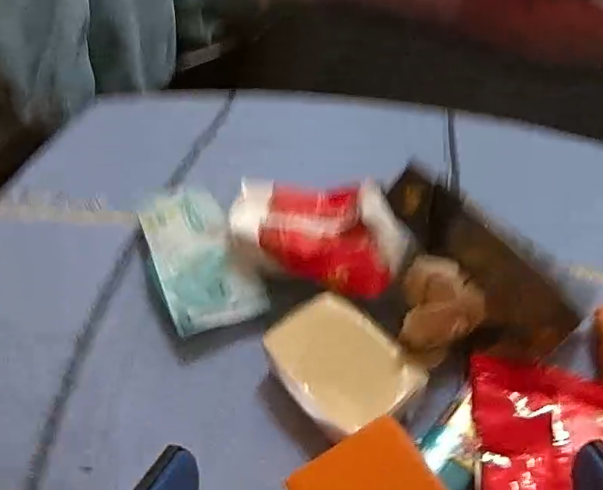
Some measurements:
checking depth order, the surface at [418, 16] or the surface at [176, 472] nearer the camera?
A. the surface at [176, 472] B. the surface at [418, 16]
A
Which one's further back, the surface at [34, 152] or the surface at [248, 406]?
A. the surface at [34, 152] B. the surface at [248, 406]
A
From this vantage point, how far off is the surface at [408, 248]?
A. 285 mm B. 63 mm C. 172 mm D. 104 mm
C
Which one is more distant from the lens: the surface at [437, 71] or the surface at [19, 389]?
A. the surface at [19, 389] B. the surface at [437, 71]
B
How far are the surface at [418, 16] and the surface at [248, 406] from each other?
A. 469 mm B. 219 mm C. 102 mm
A
